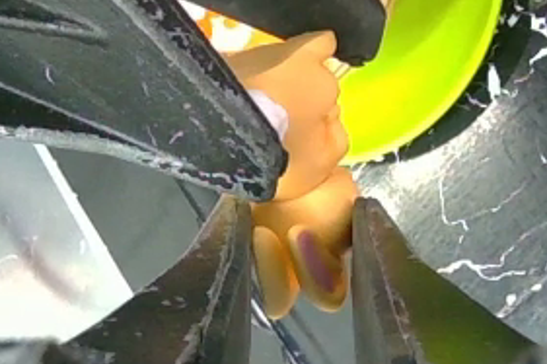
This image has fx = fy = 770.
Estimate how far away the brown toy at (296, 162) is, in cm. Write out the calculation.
Actual size ≈ 4.9 cm
Edge pixels: (280, 42), (317, 304)
Size in the image = √((317 - 280)² + (304 - 42)²) = 265 px
Depth = focal length · actual size / size in the image = 770 · 4.9 / 265 = 14.2 cm
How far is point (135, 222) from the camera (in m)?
0.39
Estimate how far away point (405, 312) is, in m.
0.09
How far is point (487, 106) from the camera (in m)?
0.30
